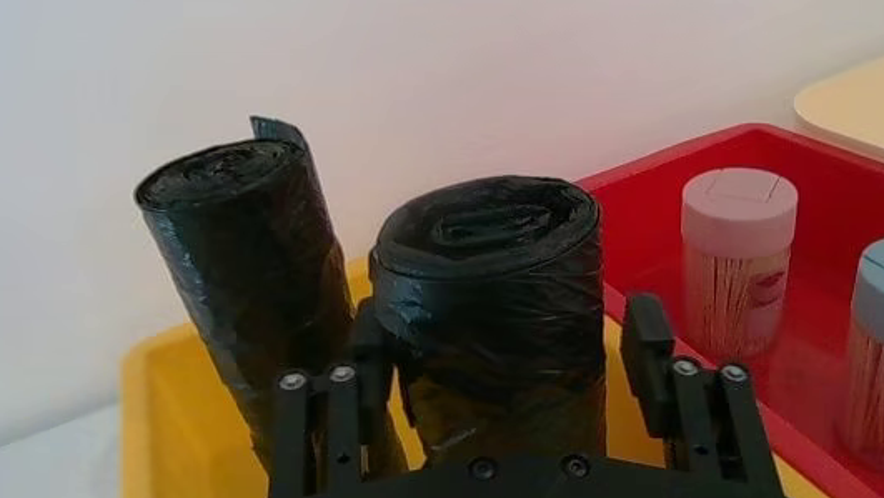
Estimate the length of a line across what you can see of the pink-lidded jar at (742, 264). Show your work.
Actual size ≈ 4.9 cm
Endpoints: (683, 259), (788, 268)
Size in the image = √((788 − 683)² + (268 − 259)²) = 105 px
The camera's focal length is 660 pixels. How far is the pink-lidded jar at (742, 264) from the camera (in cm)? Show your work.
Distance = focal length × actual size ÷ size in the image = 660 × 4.9 ÷ 105 = 30.8 cm
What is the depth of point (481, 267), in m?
0.147
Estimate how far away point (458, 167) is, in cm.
40.2
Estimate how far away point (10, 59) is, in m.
0.284
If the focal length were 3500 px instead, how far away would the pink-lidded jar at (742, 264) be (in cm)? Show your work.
Distance = focal length × actual size ÷ size in the image = 3500 × 4.9 ÷ 105 = 163.3 cm
